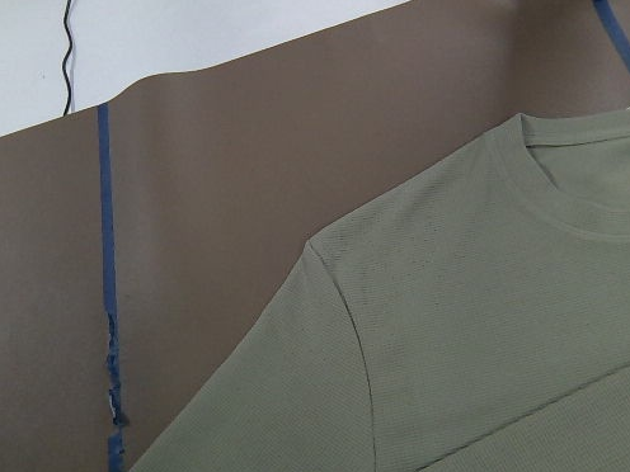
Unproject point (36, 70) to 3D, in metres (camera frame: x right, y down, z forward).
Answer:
(-0.338, -0.201, 0.714)

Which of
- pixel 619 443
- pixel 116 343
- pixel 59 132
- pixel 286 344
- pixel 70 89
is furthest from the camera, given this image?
pixel 70 89

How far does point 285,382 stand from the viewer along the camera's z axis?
365 millimetres

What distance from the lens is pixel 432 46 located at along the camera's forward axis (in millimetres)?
460

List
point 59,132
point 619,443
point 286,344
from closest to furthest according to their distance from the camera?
point 619,443 → point 286,344 → point 59,132

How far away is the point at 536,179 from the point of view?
0.389m

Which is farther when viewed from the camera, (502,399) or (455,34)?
(455,34)

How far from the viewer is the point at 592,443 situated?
0.311 meters

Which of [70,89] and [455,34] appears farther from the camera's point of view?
[70,89]

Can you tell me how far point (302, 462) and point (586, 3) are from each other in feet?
1.262

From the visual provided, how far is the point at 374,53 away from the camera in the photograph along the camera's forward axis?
469 millimetres

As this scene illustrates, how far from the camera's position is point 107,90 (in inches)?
26.42

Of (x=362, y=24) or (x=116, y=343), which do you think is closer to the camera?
(x=116, y=343)

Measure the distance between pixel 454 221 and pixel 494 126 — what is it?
0.080 metres

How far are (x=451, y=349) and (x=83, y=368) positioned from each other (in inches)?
9.82

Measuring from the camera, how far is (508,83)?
0.429 m

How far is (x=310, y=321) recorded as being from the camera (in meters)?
0.380

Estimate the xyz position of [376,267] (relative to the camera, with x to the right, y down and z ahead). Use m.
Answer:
(0.040, 0.021, 0.387)

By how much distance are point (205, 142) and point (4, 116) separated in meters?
0.362

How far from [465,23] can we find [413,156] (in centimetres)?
12.5

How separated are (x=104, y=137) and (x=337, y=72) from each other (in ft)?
0.659

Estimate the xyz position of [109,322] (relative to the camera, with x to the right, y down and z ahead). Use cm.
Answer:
(-14.6, 6.2, 41.3)

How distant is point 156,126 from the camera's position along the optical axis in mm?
485
